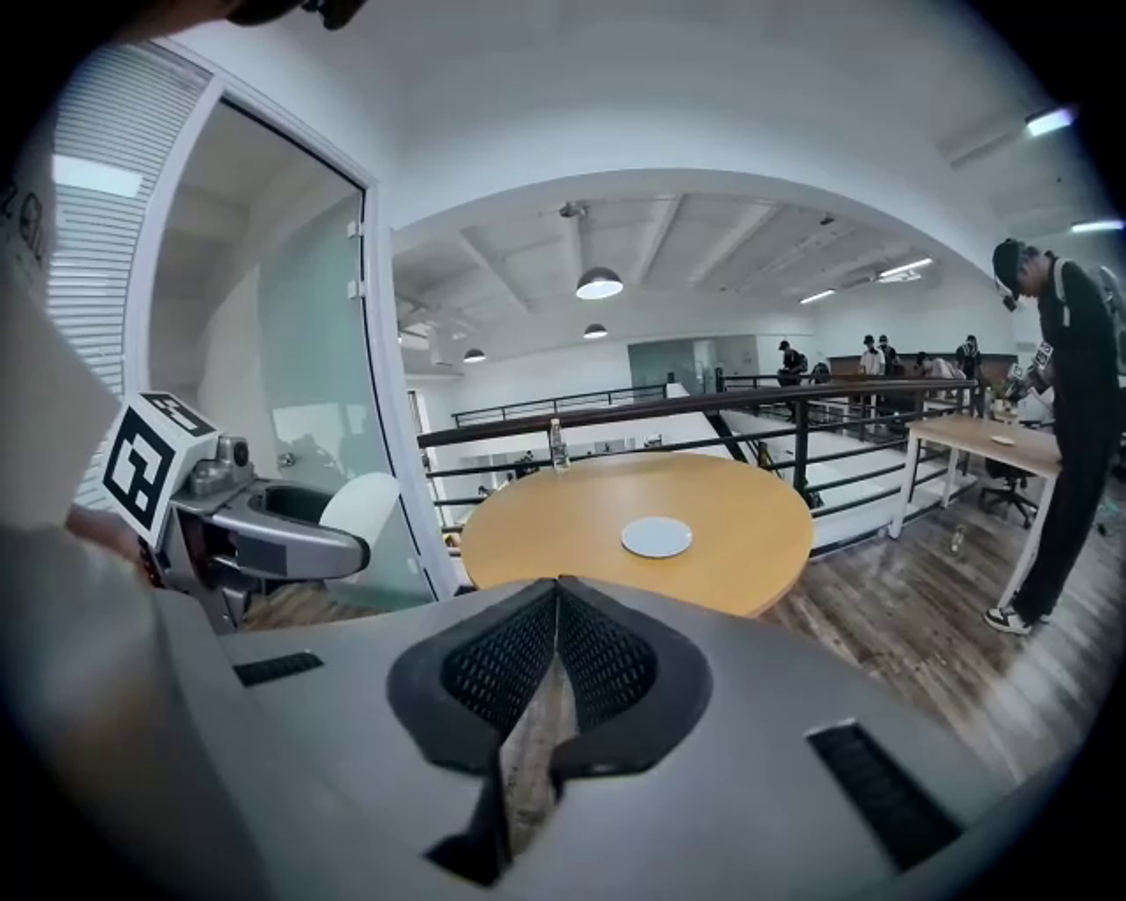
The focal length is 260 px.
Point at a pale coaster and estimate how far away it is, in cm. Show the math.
Position in the image: (655, 537)
Edges: (621, 538), (692, 538)
Apparent size = 692 - 621 = 71 px
Real size ≈ 15.2 cm
Depth = focal length * real size / apparent size = 260 * 15.2 / 71 = 55.7 cm
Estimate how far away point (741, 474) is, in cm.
80.1
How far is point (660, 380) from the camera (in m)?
6.520
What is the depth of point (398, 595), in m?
1.265
